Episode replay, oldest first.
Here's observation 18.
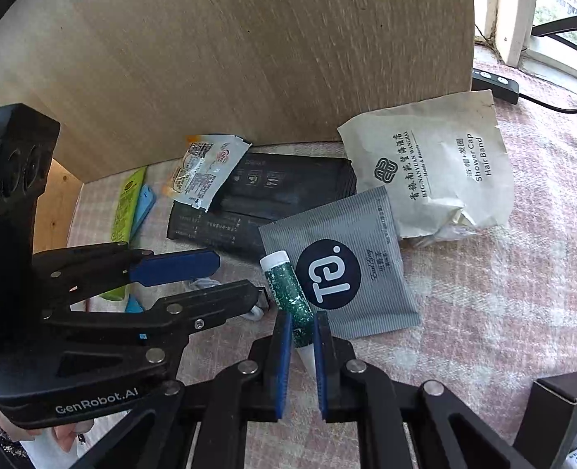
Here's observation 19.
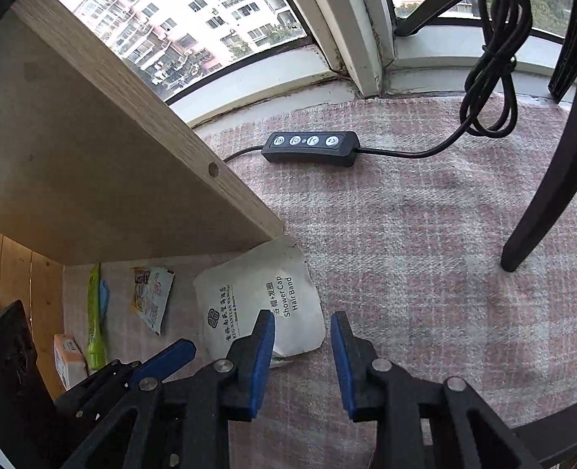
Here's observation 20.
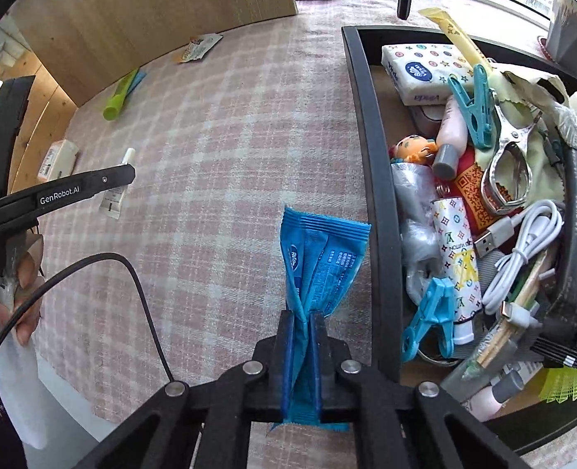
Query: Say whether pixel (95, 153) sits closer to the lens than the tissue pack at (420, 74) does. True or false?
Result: False
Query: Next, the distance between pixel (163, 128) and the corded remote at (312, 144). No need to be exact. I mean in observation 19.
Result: Roughly 0.09 meters in a straight line.
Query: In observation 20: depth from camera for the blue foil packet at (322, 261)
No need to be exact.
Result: That's 0.12 meters.
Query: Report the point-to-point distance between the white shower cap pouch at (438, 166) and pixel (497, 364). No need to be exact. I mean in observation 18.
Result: Somewhere around 0.11 meters.
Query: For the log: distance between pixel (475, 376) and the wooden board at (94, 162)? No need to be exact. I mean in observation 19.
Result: About 0.21 meters.
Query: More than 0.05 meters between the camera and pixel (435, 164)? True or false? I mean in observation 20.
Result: True
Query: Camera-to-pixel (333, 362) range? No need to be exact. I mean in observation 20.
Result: Approximately 0.08 meters.
